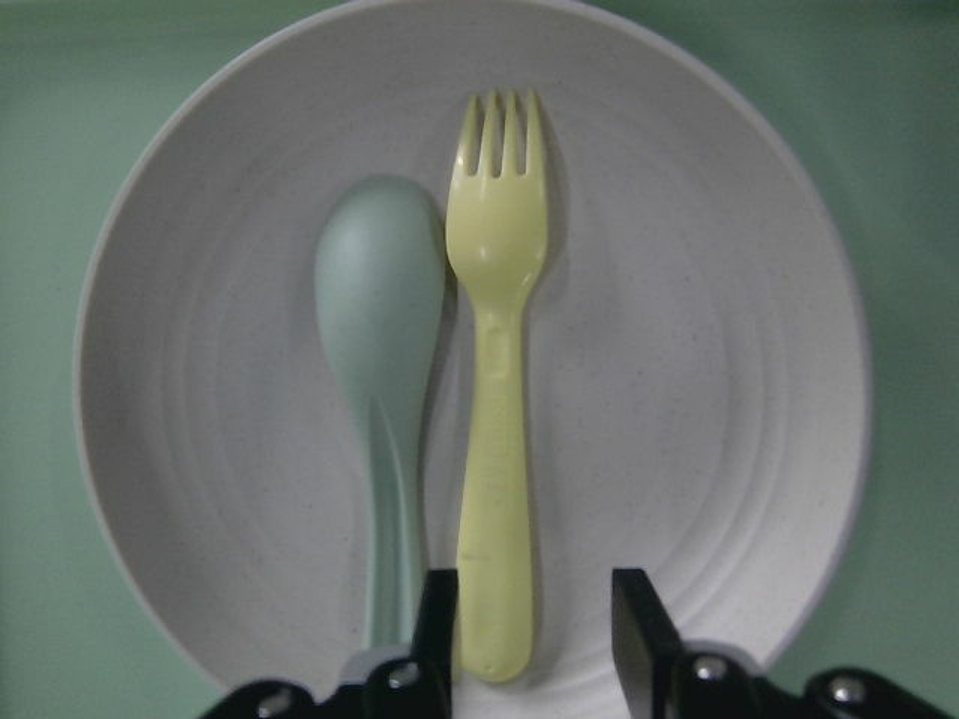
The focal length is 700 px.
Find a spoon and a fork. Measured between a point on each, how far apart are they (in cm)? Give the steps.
Spoon: at (381, 258), depth: about 17.5 cm
Fork: at (498, 186), depth: about 17.1 cm
Difference across the image: about 3.4 cm
Depth difference = 17.5 - 17.1 = 0.4 cm
Total distance = sqrt(difference across the image^2 + depth difference^2) = sqrt(3.4^2 + 0.4^2) = 3.4 cm
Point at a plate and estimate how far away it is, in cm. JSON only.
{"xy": [697, 355], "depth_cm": 17.9}
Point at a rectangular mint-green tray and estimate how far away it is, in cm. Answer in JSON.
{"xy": [854, 81], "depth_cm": 17.4}
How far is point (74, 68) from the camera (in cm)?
20.0
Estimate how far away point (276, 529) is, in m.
0.20
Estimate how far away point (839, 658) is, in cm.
18.8
